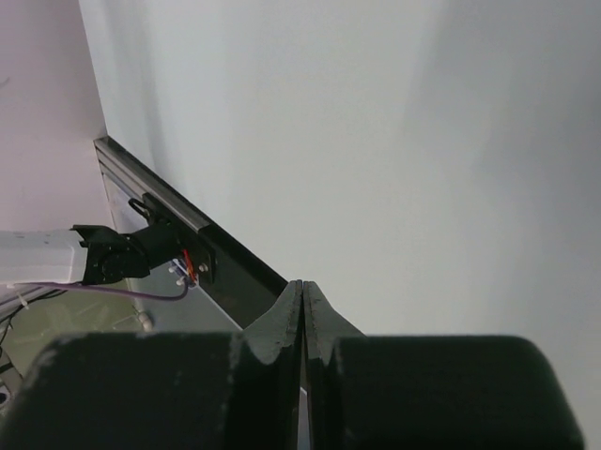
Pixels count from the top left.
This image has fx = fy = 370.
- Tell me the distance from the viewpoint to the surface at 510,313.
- The range from the camera to the surface at 510,313 is 25.1 centimeters.
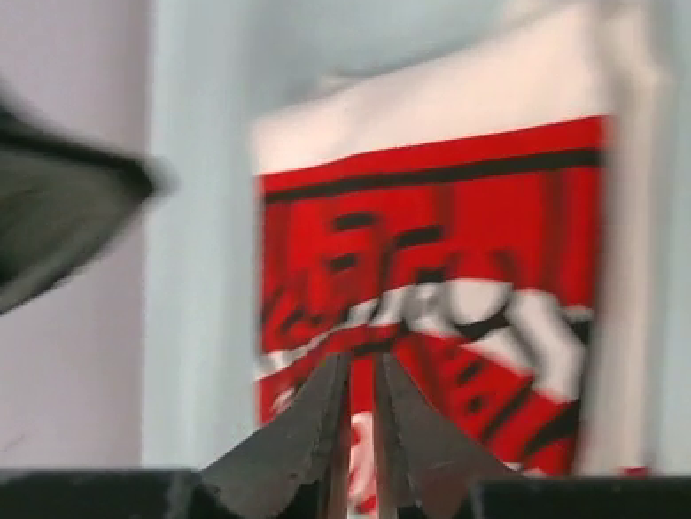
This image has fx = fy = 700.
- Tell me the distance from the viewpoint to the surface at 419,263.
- The range from the camera to the surface at 419,263 is 33.1 centimeters.
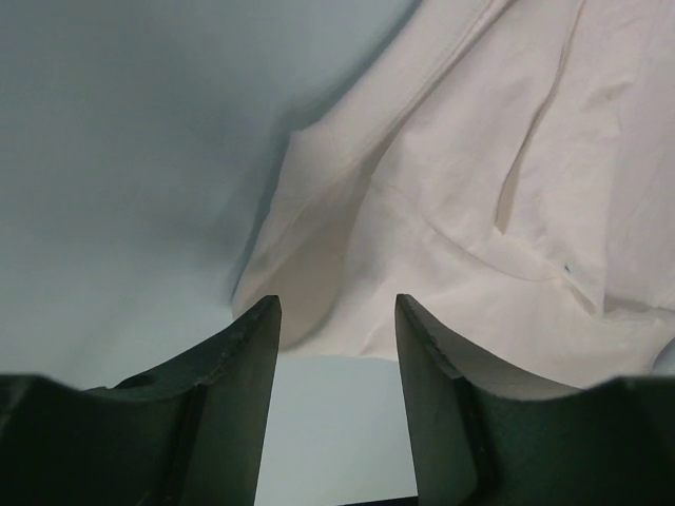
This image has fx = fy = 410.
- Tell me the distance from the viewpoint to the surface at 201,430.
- The range from the camera to the surface at 201,430 is 6.7 centimeters.
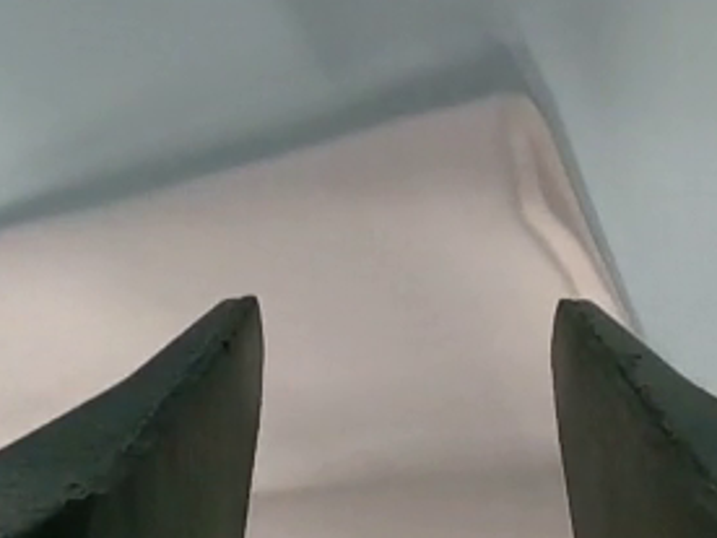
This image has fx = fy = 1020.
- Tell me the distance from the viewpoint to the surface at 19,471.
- The range from the camera to the surface at 19,471 is 8.4 centimeters.
